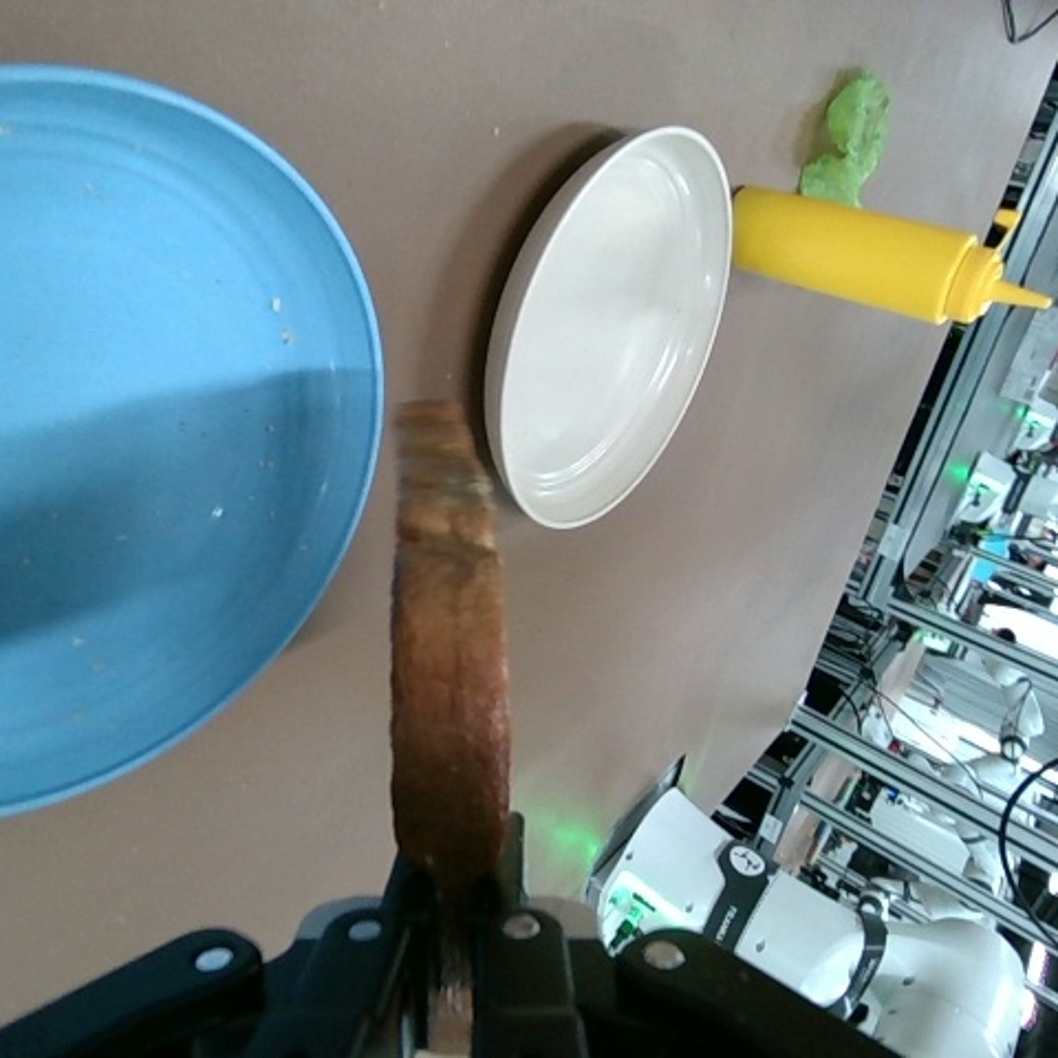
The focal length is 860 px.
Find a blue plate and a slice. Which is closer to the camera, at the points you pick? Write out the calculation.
Blue plate: at (69, 441), depth ≈ 22.6 cm
Slice: at (446, 717), depth ≈ 12.5 cm
Compare the depths: 12.5 < 22.6
Closer: slice
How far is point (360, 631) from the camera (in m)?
0.380
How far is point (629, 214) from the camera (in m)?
0.405
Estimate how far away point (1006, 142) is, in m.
1.007
